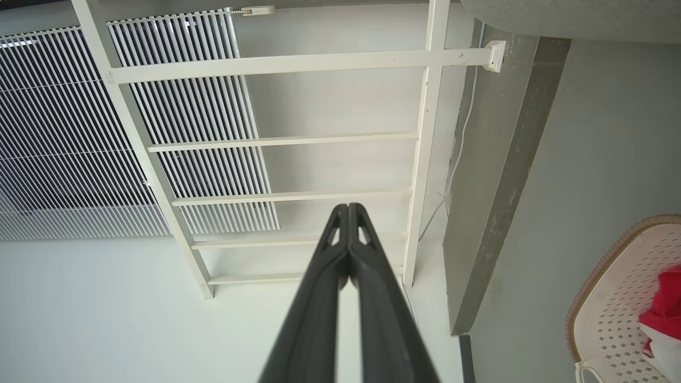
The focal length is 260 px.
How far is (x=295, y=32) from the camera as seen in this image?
0.851 m

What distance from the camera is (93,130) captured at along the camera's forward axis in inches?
36.01

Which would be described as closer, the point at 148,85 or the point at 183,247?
the point at 148,85

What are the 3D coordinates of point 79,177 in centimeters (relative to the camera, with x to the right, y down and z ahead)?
(-107.0, -5.2, 102.3)

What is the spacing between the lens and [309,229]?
1.152m

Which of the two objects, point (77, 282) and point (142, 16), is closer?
point (142, 16)

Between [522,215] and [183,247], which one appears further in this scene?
[183,247]

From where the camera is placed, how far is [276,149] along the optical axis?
1.048 metres

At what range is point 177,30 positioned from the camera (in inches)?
27.60

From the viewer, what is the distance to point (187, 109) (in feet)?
2.599

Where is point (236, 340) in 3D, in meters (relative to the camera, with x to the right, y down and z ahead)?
(-0.419, 0.604, 1.037)

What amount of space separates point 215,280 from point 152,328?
0.351 metres

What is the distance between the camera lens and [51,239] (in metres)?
1.188

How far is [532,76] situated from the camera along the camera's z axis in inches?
21.75

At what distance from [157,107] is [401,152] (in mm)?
864

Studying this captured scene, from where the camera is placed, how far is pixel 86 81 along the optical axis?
2.689ft

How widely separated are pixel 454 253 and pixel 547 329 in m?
0.397

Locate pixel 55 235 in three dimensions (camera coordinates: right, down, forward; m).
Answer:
(-1.370, 0.214, 1.186)

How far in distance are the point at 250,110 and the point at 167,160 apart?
0.351 m

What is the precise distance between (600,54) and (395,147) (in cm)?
64.9

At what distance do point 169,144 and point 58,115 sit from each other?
0.502 meters
